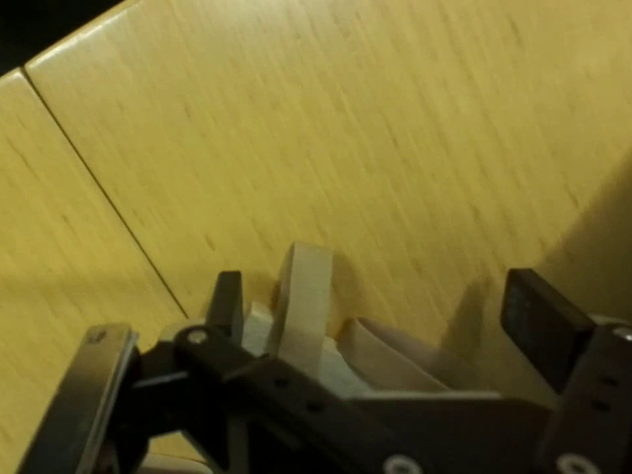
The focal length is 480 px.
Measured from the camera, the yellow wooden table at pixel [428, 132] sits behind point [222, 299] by 2.9cm.
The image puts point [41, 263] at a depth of 16.0cm.
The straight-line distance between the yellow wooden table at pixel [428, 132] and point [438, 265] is 4.7cm.
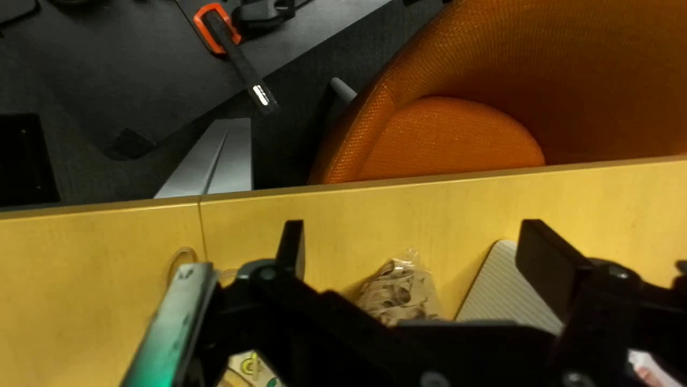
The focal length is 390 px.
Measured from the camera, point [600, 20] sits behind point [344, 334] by 35.6cm.
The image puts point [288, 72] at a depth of 110.2cm.
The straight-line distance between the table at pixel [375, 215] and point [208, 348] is 36.8cm.
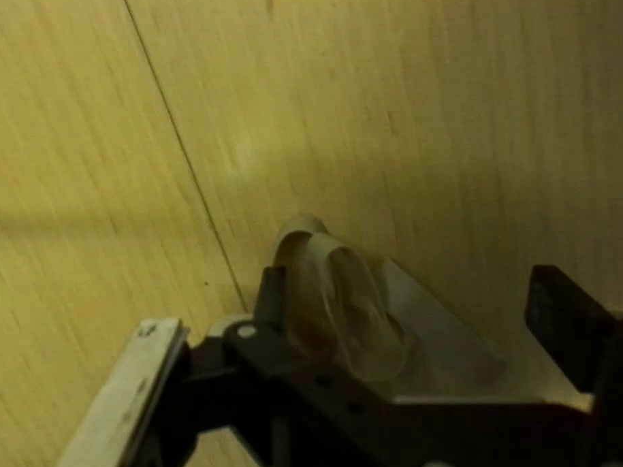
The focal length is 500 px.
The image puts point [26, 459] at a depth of 21.0cm.
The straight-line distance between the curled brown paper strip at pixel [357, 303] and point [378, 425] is 8.6cm.
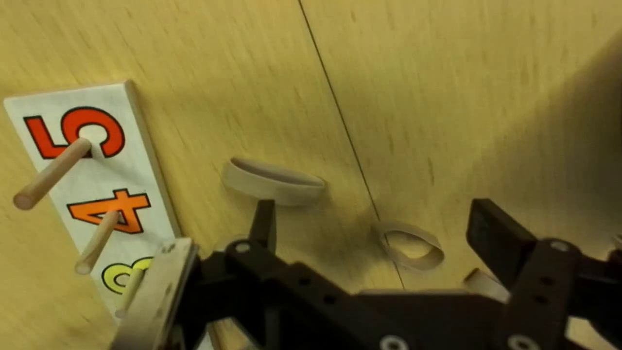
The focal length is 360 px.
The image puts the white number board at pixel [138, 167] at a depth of 18.1cm.
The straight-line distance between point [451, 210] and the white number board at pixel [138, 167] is 18.7cm.
